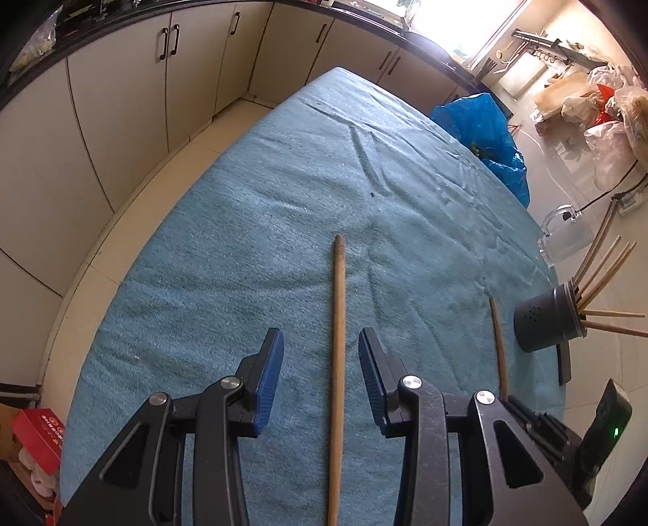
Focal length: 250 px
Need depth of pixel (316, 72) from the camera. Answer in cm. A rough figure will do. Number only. 108
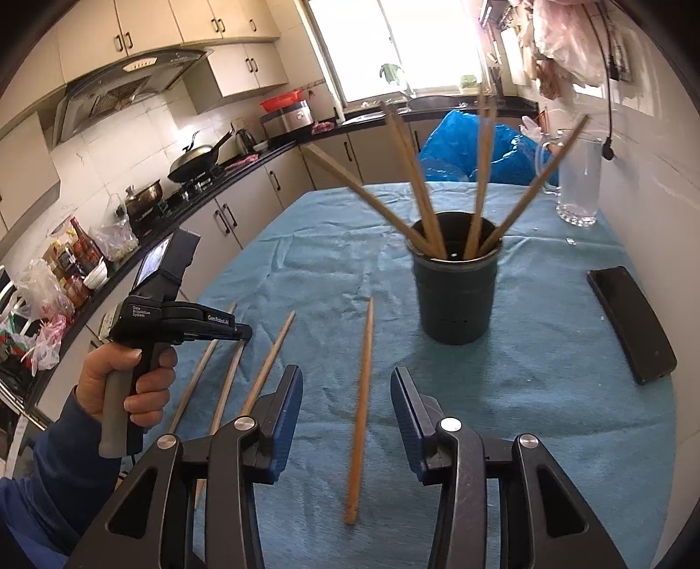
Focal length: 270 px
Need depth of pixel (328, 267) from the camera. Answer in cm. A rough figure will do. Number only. 39
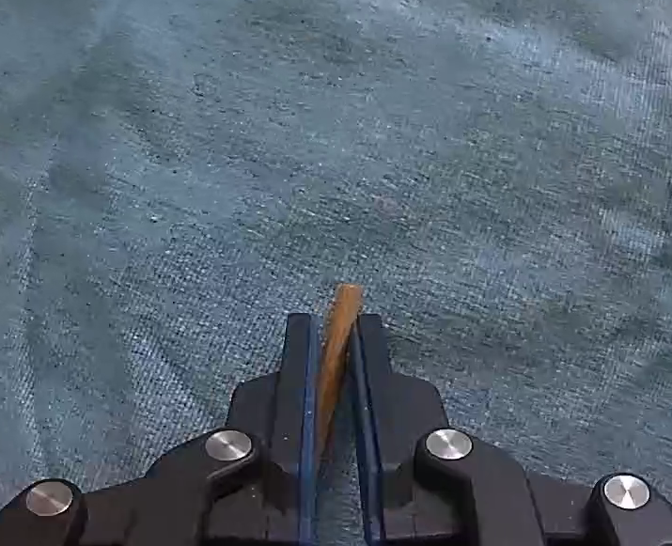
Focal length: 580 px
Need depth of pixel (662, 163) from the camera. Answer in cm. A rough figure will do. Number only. 13
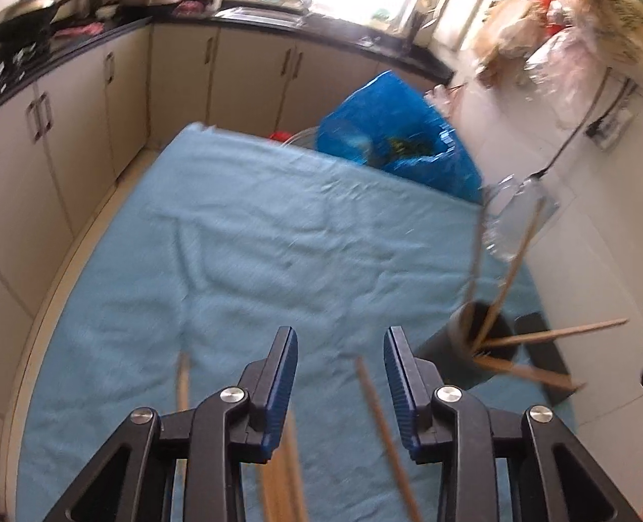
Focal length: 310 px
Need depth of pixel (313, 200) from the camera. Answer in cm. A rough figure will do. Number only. 46
